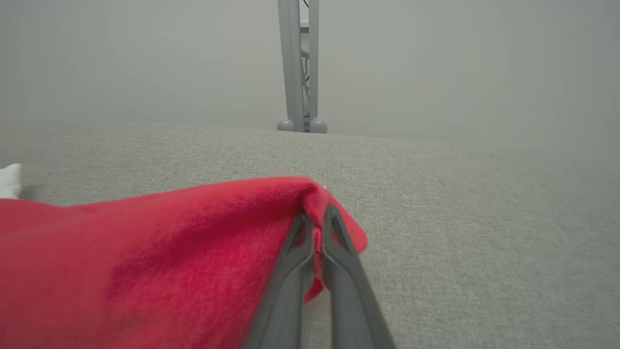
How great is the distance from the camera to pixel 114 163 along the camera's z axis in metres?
0.23

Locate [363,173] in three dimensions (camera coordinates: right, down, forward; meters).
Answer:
(0.046, -0.001, 0.226)

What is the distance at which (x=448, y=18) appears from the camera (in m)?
0.44

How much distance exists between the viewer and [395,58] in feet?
1.61

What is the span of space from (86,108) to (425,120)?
799 millimetres

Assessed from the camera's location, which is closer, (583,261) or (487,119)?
(583,261)

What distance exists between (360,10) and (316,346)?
0.51 m

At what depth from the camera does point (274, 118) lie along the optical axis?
597 mm

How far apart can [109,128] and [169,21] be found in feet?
1.01

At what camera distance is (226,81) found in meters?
0.56

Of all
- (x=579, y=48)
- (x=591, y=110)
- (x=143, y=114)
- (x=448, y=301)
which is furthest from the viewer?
(x=143, y=114)

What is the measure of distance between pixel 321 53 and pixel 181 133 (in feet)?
1.09

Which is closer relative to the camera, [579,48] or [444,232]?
[444,232]

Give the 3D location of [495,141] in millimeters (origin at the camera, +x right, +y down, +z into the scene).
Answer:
(395, -71, 549)

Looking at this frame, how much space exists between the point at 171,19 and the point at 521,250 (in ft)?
2.05

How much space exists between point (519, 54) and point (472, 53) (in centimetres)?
8.0

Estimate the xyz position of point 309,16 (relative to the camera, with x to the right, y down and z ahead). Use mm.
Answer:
(-1, -281, 478)

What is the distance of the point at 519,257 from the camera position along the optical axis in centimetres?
15.6

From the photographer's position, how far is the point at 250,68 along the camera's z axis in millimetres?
538

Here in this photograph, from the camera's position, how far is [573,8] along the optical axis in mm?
399

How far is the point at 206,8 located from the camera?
19.03 inches

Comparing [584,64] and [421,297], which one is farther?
[584,64]

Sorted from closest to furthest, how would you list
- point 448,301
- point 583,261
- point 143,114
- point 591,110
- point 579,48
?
point 448,301 → point 583,261 → point 579,48 → point 591,110 → point 143,114
